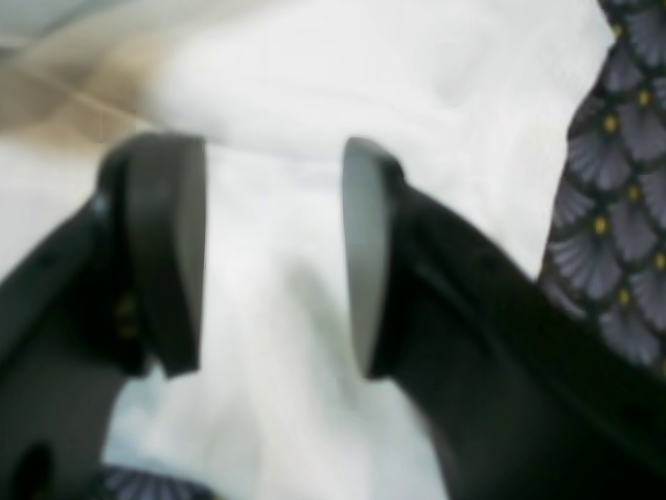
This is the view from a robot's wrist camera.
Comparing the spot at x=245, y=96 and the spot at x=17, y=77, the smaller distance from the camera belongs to the spot at x=17, y=77.
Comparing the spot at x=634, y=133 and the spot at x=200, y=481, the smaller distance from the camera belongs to the spot at x=200, y=481.
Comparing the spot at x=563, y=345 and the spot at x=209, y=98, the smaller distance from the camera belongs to the spot at x=563, y=345.
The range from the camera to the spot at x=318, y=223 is 17.4cm.
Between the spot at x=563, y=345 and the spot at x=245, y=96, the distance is 12.5cm.
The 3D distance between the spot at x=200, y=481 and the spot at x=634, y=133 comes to 19.9cm.
